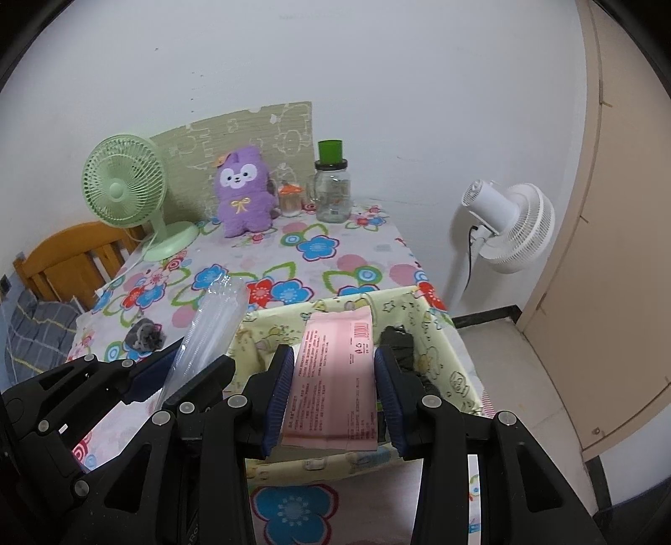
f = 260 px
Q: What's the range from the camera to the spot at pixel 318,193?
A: 0.547 m
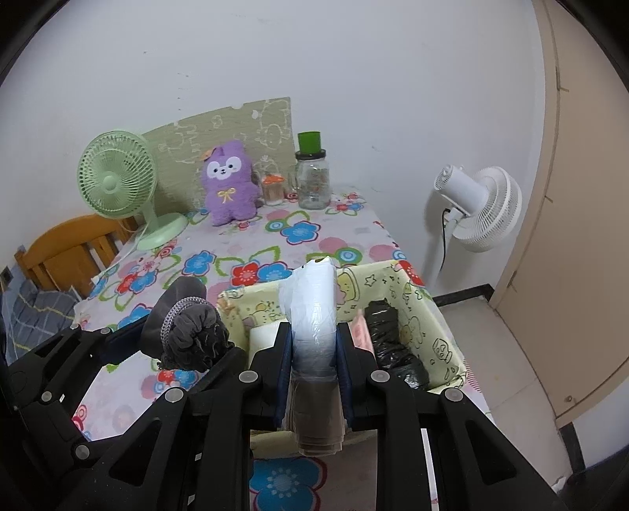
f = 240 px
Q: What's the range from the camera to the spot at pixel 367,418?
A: 0.064 m
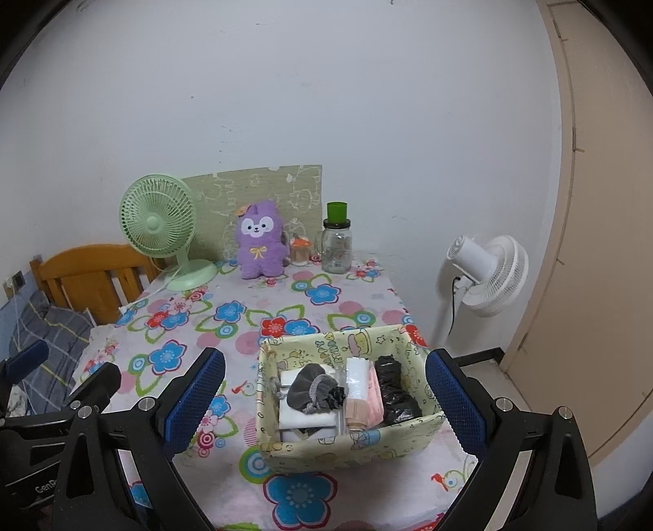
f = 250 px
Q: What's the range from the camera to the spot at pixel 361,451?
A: 0.202 m
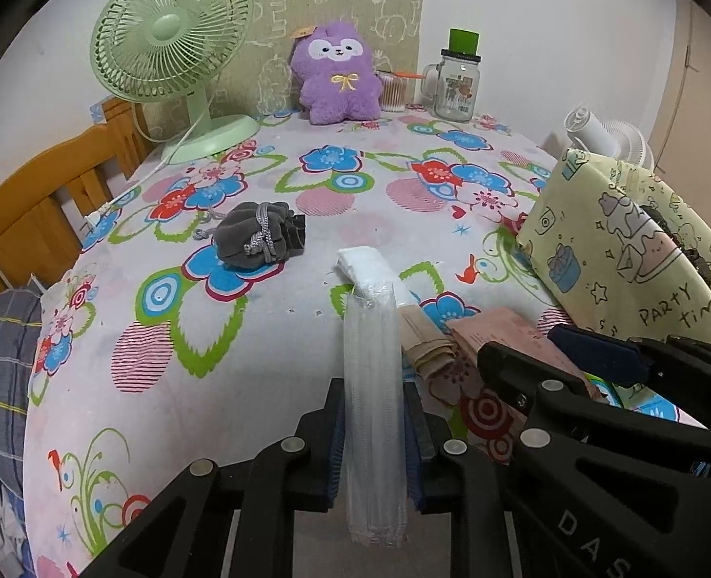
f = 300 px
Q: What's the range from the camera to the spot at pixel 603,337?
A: 0.096 m
